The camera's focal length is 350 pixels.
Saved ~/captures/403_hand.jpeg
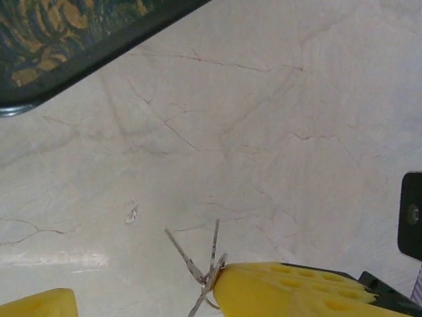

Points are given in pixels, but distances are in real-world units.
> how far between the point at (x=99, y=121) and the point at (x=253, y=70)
Approximately 4.3 in
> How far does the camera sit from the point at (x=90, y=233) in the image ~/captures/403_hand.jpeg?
Approximately 6.5 in
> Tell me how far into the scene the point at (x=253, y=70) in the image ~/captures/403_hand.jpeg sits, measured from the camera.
Approximately 8.8 in
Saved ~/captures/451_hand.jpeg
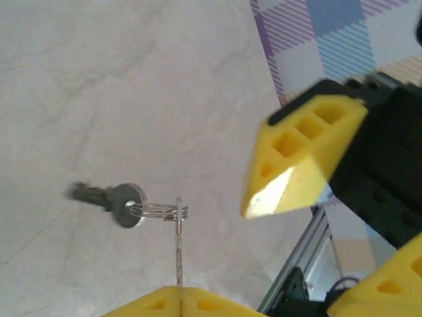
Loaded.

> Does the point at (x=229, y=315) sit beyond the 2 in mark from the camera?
Yes
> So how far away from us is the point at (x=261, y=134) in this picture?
Approximately 5.7 in
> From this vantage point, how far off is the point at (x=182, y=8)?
Approximately 18.9 in
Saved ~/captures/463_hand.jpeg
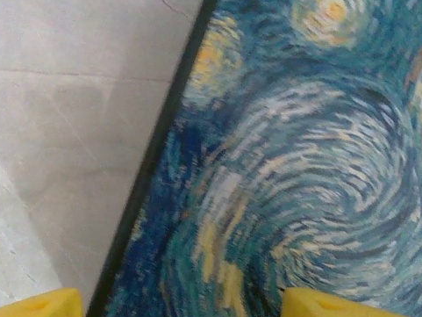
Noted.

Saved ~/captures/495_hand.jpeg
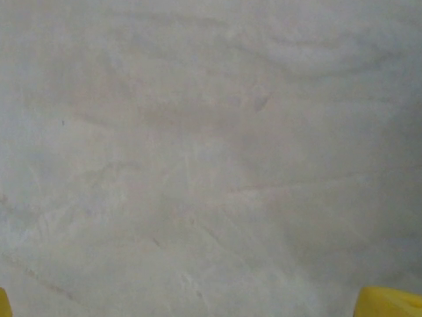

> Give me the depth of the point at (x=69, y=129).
Approximately 6.9 in
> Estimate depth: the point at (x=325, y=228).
Approximately 5.9 in
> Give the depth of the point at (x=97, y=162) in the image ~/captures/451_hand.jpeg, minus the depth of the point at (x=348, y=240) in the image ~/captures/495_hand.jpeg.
6.7 in
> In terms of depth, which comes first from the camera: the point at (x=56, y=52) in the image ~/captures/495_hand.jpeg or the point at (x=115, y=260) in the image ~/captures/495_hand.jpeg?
The point at (x=115, y=260) in the image ~/captures/495_hand.jpeg
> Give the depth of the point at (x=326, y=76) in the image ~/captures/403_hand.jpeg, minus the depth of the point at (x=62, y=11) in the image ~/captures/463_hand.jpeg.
5.2 in
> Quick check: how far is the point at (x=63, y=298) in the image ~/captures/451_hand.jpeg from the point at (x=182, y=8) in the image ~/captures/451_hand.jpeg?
Approximately 15.5 in
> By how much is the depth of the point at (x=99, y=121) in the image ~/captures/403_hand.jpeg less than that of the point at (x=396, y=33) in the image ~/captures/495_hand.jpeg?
2.0 in
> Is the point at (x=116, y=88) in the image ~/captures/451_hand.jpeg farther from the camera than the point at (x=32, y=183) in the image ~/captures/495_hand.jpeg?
Yes
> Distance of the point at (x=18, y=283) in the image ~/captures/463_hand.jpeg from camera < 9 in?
Yes
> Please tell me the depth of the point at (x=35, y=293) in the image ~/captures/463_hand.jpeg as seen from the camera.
Approximately 6.3 in
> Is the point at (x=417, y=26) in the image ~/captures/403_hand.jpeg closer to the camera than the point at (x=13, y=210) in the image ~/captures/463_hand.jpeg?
No
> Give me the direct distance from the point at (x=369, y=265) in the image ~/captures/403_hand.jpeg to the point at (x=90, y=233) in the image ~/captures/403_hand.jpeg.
Approximately 15.2 in
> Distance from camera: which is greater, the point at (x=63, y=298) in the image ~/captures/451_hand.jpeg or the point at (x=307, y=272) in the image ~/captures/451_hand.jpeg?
The point at (x=307, y=272) in the image ~/captures/451_hand.jpeg
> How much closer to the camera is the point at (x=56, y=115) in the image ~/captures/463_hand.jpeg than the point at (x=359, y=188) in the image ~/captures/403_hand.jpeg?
8.5 in
